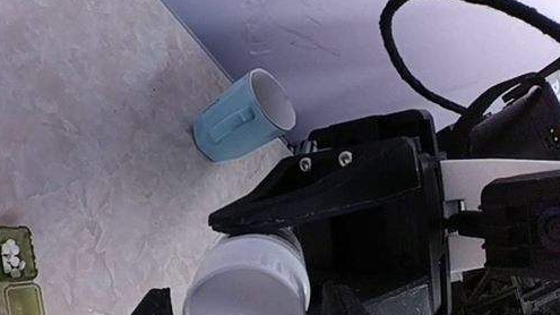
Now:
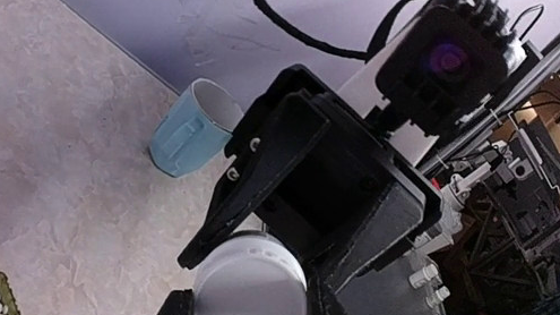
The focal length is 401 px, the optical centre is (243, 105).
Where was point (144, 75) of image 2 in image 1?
[199, 53]
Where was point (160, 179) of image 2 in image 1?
[198, 161]
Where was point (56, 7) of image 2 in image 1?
out of view
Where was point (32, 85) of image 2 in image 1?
[87, 42]
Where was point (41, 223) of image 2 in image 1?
[73, 184]
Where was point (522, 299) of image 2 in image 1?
out of view
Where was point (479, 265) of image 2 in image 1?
[476, 306]
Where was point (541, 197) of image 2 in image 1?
hidden
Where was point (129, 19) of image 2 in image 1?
out of view
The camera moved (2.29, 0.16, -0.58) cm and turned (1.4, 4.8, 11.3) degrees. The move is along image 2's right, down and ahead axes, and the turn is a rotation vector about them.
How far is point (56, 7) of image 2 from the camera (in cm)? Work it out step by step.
Same point in image 1: out of view, so can't triangulate
Depth ≈ 56.6 cm
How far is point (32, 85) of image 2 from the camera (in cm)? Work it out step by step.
Same point in image 1: (87, 42)
Lens distortion: too large to triangulate
Depth ≈ 42.9 cm
